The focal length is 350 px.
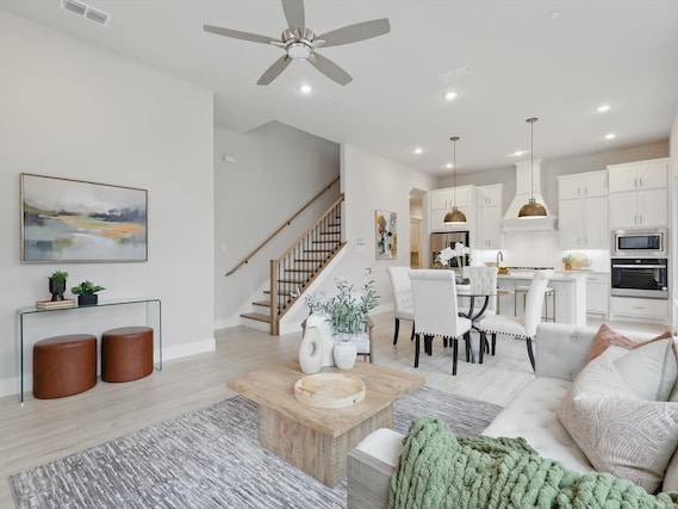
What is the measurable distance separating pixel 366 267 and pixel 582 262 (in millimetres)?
4203

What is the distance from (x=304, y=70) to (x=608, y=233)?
20.8 ft

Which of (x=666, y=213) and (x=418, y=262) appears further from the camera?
(x=418, y=262)

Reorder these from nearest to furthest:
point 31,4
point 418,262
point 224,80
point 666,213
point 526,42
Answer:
point 31,4, point 526,42, point 224,80, point 666,213, point 418,262

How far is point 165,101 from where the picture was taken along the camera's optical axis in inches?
155

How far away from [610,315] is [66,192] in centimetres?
843

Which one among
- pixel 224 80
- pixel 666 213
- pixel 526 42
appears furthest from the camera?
pixel 666 213

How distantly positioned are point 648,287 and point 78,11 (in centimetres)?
862

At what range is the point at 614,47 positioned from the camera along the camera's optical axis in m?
3.61

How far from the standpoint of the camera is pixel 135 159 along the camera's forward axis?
12.1ft

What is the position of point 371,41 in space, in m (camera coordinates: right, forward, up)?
(0.30, 3.40, 2.04)

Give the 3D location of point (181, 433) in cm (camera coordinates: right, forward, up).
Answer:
(-108, 236, -122)

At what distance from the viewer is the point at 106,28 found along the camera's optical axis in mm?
3126

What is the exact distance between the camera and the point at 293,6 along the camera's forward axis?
7.40ft

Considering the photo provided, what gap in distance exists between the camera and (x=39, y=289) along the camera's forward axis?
3090 millimetres

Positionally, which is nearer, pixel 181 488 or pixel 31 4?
pixel 181 488

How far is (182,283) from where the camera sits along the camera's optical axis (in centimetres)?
411

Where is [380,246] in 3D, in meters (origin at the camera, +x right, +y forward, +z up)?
(0.86, 7.42, 0.17)

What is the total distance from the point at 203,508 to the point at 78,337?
2.25 metres

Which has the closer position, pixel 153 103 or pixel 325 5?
pixel 325 5

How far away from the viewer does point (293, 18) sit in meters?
2.36

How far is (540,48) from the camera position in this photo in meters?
3.59

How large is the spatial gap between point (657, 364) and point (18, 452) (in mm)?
3432
